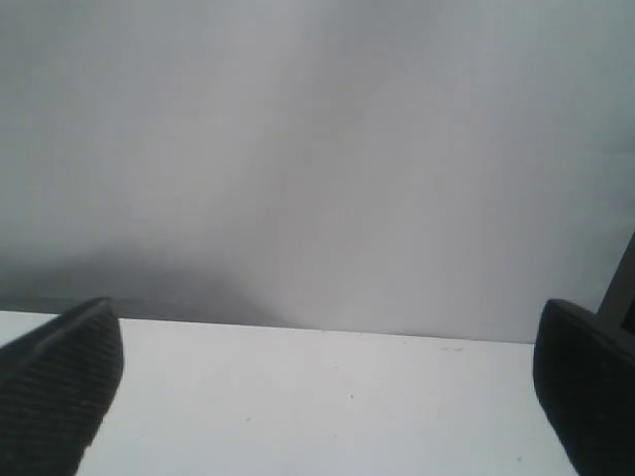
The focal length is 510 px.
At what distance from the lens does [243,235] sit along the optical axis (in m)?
0.55

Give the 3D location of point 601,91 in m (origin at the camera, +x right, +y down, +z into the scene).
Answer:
(0.230, -0.119, 0.409)

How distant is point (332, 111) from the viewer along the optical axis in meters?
0.45

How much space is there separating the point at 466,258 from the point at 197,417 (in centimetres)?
29.8

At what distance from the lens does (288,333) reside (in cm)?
56.4

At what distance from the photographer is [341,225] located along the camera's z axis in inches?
20.31

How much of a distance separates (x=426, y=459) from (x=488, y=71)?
328mm

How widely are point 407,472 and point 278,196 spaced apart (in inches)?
10.80

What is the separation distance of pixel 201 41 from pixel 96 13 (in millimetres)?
89

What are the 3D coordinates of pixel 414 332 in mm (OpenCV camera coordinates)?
(110, 106, 577)

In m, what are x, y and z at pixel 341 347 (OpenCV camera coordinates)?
(0.026, 0.117, 0.549)

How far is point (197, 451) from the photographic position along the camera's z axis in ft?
1.45

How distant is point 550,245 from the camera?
496 mm

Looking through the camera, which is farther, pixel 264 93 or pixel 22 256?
pixel 22 256

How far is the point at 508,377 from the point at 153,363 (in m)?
0.36

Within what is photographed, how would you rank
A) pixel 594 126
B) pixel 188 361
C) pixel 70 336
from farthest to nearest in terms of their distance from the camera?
pixel 188 361
pixel 594 126
pixel 70 336

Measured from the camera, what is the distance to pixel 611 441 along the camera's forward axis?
83 mm

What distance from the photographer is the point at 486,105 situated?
42.6cm

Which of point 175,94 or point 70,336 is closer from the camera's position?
point 70,336

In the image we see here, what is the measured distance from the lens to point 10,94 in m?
0.47

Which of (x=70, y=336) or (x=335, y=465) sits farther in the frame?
(x=335, y=465)

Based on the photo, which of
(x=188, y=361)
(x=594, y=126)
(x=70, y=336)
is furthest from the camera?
(x=188, y=361)

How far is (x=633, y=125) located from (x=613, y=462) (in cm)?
42.3
